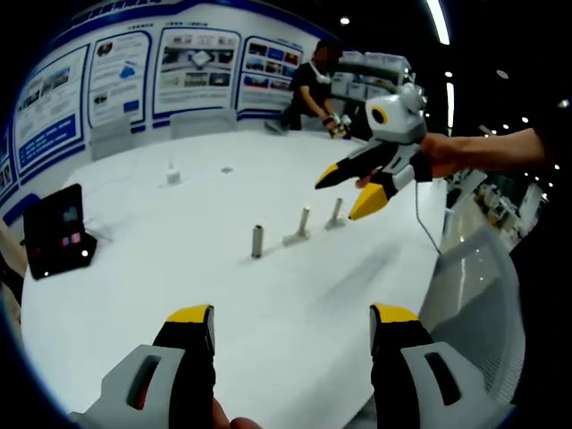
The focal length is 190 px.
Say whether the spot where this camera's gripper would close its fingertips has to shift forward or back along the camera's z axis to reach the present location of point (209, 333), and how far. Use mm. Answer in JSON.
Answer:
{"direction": "back", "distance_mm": 42}

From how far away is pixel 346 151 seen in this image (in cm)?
105.1

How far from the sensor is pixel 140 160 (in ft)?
1.853

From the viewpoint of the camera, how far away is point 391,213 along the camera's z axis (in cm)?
49.4

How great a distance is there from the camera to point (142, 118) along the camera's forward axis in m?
1.304

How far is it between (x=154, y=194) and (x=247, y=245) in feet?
0.979

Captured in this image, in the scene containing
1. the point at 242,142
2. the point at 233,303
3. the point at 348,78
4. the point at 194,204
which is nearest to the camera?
the point at 233,303

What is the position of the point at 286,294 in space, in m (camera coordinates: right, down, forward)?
(-0.004, 0.103, 0.246)

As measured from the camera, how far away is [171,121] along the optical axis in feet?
2.574

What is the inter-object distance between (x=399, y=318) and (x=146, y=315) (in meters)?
0.269

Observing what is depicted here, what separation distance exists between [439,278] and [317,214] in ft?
1.084

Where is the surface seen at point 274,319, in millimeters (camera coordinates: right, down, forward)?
(-18, 125, 212)

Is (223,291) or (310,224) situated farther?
(310,224)

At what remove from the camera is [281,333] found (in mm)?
197

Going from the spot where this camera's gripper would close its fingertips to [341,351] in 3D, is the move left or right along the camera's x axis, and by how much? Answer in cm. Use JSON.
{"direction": "right", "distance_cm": 6.0}

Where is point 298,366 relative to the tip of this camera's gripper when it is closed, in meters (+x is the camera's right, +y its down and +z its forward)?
(0.007, 0.106, 0.049)

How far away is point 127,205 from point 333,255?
18.82 inches

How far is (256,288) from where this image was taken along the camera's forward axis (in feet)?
0.808

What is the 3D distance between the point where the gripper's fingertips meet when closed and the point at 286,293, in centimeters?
13.8

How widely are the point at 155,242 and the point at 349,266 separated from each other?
1.115 feet

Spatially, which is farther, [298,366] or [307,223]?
[307,223]

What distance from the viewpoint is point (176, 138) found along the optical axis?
859 mm

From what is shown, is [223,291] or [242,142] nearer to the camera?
[223,291]

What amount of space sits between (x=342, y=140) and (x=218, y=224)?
1.353m

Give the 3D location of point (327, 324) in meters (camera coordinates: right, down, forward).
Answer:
(0.049, 0.136, 0.214)

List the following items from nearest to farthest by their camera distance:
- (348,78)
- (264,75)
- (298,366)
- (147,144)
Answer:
(298,366) < (147,144) < (264,75) < (348,78)

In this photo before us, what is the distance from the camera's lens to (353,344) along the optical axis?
0.628 feet
